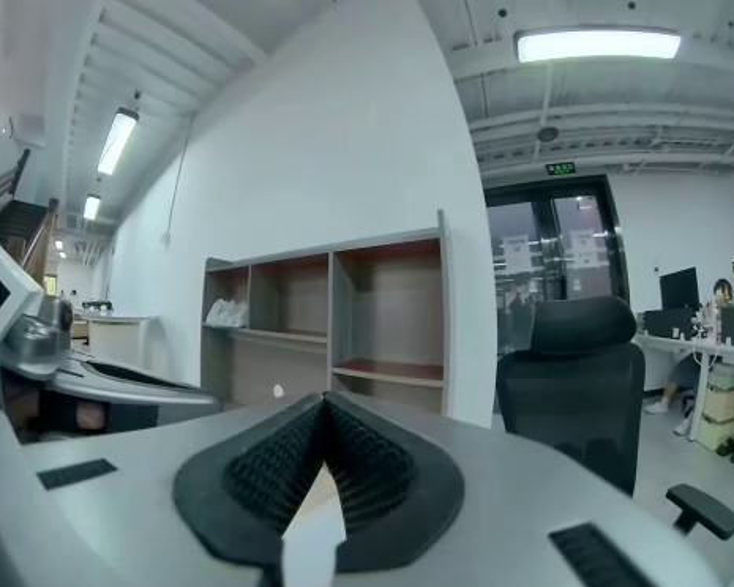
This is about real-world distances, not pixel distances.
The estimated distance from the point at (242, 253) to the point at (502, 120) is 236.4 cm.
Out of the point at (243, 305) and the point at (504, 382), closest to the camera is the point at (504, 382).
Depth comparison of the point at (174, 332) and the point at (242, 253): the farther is the point at (174, 332).
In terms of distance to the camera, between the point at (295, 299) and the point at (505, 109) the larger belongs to the point at (505, 109).
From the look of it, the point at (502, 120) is 171.9 cm from the camera.
